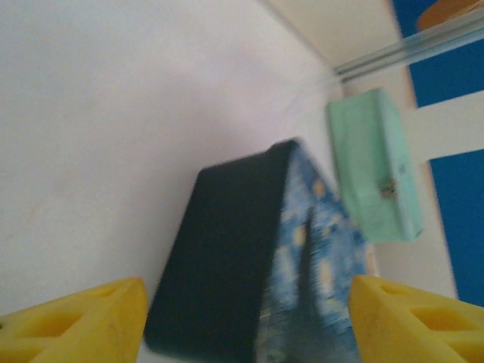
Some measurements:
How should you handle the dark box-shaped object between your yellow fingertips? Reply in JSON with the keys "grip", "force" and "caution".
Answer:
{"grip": "close the fingertips on two opposite sides", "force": "gentle at first, firmer only if it slips", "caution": "avoid crushing it, as it may be a light carton"}
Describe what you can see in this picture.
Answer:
Two yellow gripper fingertips are near a dark box-shaped object with a blue patterned side on a pale surface, with a mint-green object and some blue areas blurred in the background.
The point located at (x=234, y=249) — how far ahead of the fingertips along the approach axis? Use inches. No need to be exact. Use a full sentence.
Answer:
The approach depth from the fingertips to the point located at (x=234, y=249) is about 2 inches.
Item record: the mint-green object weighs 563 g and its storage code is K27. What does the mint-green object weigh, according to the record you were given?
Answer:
563 g
